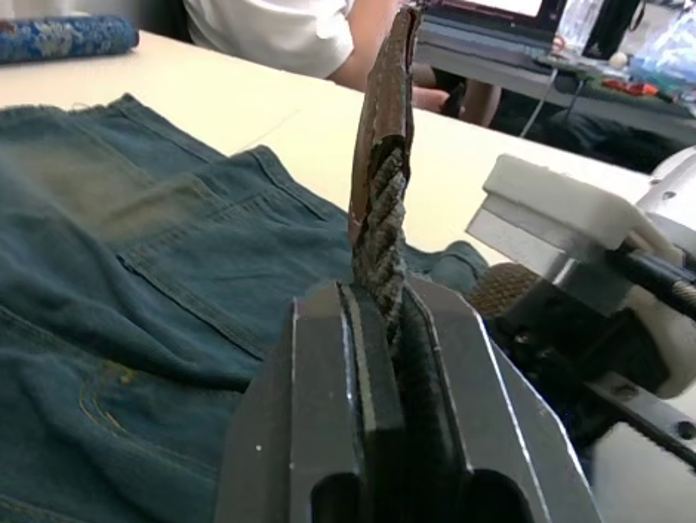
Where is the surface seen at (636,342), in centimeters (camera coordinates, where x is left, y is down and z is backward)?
(-10.0, 2.9, -20.4)

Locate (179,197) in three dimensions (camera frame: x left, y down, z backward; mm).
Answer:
(119, -44, -411)

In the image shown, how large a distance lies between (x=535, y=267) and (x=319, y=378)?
0.440 ft

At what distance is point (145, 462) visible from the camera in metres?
0.217

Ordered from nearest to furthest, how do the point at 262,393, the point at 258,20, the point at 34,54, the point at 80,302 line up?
the point at 262,393 < the point at 80,302 < the point at 34,54 < the point at 258,20

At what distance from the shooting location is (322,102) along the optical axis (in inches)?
28.24

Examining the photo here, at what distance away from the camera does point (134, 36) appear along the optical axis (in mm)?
733

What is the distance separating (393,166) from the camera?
3.57 inches

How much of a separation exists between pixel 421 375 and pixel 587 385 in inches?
6.23

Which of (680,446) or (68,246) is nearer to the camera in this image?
(680,446)

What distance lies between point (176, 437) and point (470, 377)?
19.4cm

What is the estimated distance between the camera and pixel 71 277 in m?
0.297

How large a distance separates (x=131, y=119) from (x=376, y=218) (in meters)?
0.493

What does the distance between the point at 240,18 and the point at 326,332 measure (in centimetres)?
91.4

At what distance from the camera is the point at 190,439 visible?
0.232 metres

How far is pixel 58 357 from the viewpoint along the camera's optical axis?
9.77 inches

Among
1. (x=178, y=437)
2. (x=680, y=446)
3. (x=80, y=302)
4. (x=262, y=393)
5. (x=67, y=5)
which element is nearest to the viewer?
(x=262, y=393)

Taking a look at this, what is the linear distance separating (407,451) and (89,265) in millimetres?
286

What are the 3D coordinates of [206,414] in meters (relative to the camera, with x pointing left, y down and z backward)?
(0.061, 0.066, -0.245)

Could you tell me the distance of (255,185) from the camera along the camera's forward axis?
446 mm

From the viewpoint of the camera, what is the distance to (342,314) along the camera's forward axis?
7.6 cm

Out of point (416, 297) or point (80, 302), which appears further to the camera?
point (80, 302)

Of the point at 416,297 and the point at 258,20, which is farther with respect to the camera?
the point at 258,20
